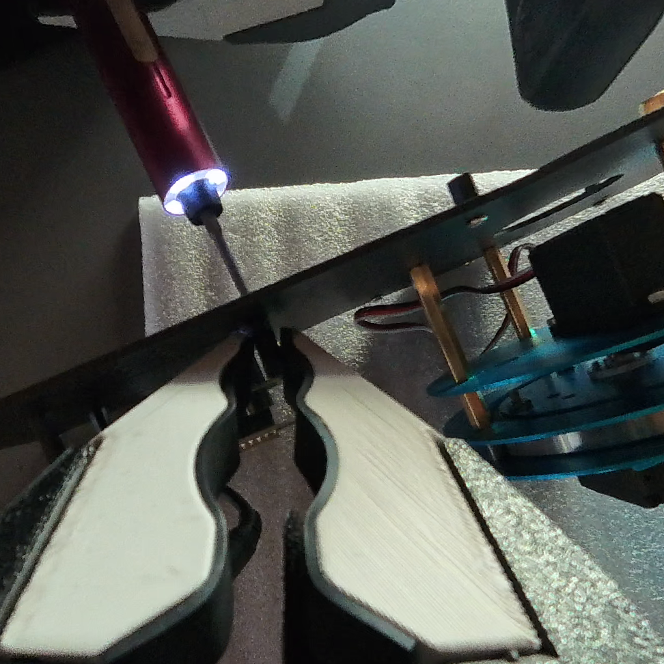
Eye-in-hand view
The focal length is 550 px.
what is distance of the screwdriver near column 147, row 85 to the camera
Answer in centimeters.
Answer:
approx. 15.7 centimeters
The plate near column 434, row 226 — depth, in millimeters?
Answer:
approx. 125 millimeters
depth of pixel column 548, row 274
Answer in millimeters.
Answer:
approx. 188 millimeters
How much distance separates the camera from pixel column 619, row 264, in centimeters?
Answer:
approx. 16.7 centimeters
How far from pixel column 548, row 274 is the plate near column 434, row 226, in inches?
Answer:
approx. 3.1 inches
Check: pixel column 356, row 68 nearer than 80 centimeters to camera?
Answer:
yep
